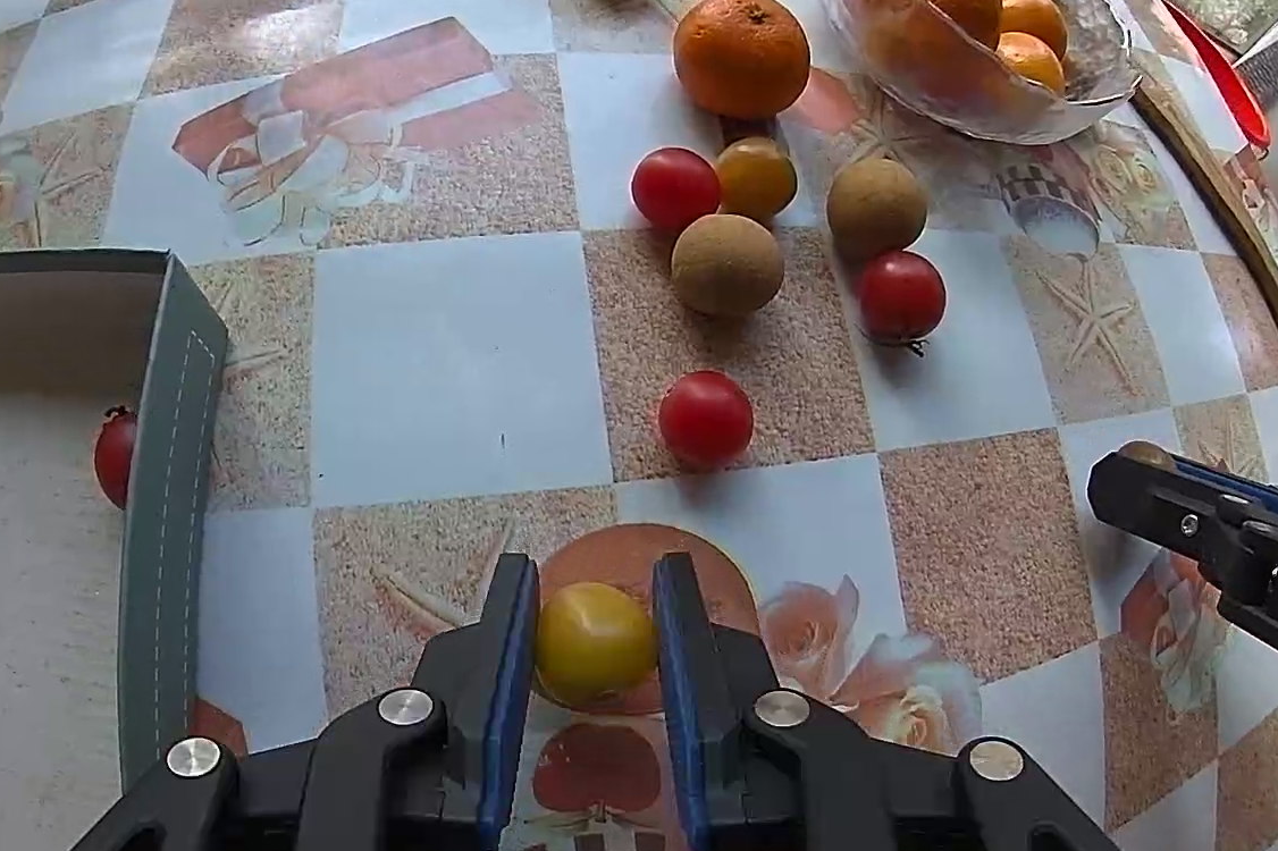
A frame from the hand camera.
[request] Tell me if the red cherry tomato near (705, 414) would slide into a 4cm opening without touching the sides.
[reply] Yes
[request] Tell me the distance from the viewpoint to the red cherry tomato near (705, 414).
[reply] 14.3cm
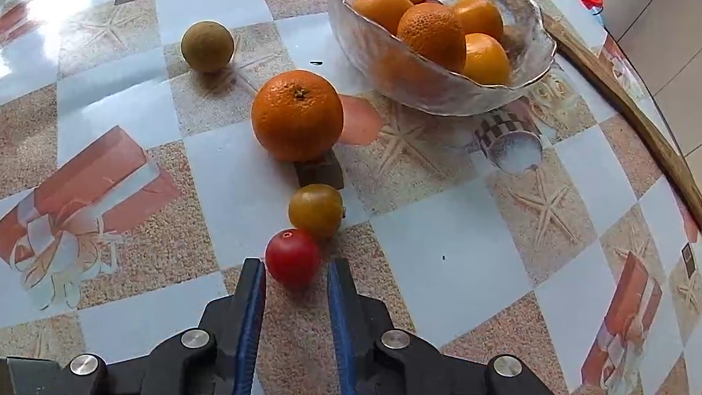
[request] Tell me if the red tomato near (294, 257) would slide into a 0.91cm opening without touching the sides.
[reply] No
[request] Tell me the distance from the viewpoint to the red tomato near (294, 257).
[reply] 13.0cm
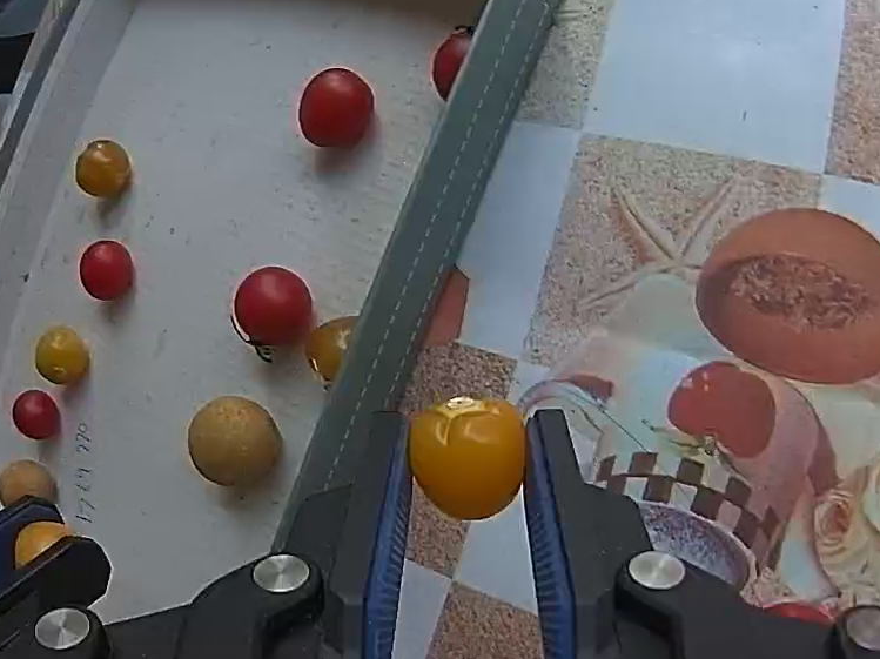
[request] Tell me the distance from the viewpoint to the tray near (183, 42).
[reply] 27.1cm
